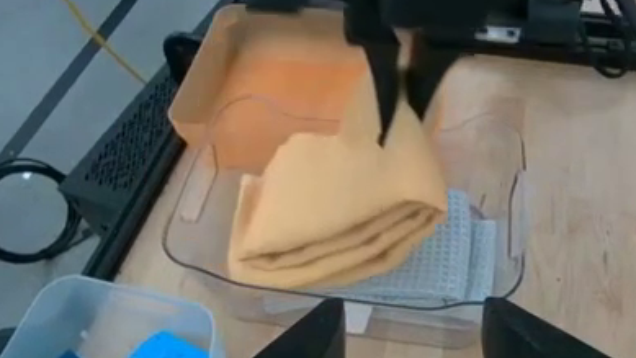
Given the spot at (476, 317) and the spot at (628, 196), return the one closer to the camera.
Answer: The spot at (476, 317).
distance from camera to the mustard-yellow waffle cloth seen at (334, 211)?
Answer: 15 inches.
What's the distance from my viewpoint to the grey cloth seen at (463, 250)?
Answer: 16 inches.
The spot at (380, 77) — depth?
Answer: 12 inches.
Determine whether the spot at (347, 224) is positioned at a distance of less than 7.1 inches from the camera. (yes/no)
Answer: No.
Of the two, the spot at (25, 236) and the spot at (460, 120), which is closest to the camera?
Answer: The spot at (460, 120).
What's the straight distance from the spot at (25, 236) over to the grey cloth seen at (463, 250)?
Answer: 58 inches.
